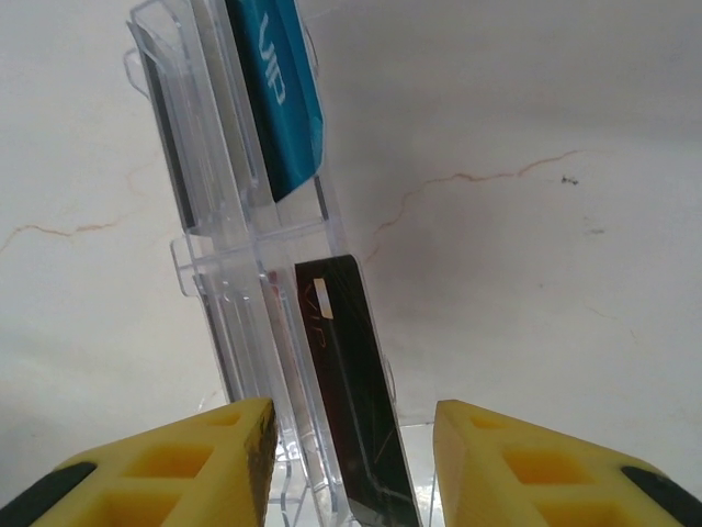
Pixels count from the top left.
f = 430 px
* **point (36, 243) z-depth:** 25.2 centimetres.
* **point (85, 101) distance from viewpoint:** 23.4 centimetres.
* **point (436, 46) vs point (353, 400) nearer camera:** Point (353, 400).
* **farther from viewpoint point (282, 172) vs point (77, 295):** Point (77, 295).
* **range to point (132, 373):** 24.4 centimetres.
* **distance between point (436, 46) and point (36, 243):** 24.6 centimetres.
